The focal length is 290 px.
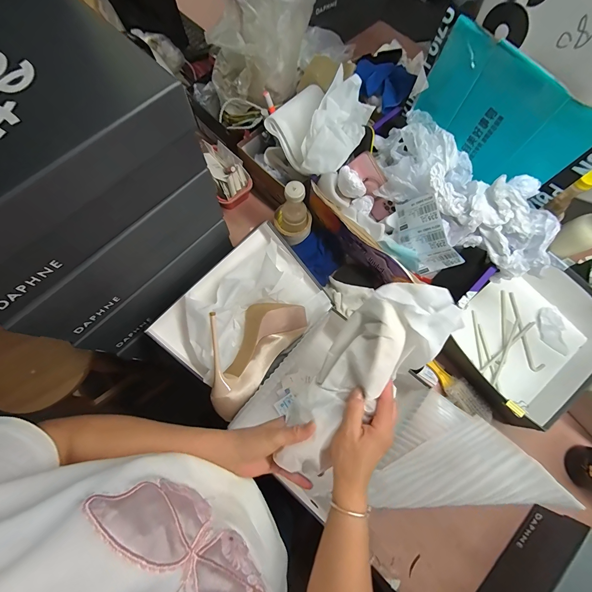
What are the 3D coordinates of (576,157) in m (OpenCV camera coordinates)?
(0.472, -0.232, 0.493)

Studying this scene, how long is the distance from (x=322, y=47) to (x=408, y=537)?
3.721ft

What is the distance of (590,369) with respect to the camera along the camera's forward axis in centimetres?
58.7

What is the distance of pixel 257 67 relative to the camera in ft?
2.106

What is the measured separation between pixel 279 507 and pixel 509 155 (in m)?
0.860

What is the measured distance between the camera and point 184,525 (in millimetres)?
263

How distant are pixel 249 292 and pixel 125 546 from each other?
405mm

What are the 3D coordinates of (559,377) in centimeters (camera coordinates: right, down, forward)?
(57.1, 17.7, 63.5)

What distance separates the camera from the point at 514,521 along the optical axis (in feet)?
1.864

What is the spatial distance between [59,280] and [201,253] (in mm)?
220

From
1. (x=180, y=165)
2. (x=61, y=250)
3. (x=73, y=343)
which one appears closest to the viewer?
(x=61, y=250)

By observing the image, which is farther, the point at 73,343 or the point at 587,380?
the point at 587,380

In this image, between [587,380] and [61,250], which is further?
[587,380]

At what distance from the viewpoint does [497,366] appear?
0.644m

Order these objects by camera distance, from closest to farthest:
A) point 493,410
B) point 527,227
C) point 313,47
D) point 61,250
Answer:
point 61,250 → point 527,227 → point 493,410 → point 313,47

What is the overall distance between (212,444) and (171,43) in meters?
1.062

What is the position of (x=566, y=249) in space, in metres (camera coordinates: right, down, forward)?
(0.567, -0.096, 0.614)

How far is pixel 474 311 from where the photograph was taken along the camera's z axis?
700 millimetres

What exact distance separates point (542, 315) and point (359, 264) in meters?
0.438

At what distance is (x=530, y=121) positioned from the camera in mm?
503

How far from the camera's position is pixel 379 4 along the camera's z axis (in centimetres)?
92.7

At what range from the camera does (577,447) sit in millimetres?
602

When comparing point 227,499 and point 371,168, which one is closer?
point 227,499
